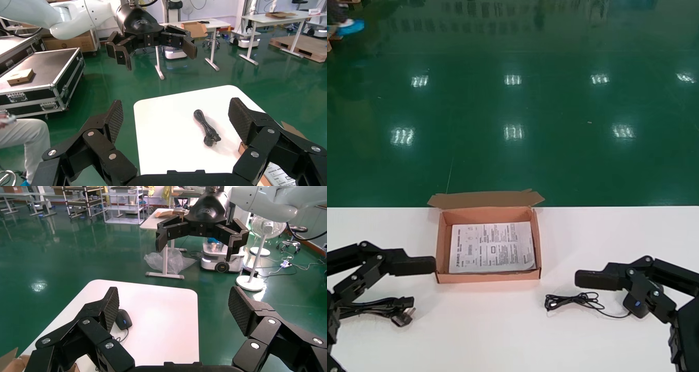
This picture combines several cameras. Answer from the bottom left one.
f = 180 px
How far back from the lens is the mouse seen at (123, 319)? No need to be exact. Tell me briefly. Estimated at 63 centimetres.
Find the distance between the surface at (95, 307) and the camera. No need to be exact. Tell me briefly. Roughly 12 centimetres from the viewpoint.
How much is the distance from the mouse seen at (123, 319) to the surface at (137, 333)? No need to be exact. Tell me briefly. 7 centimetres
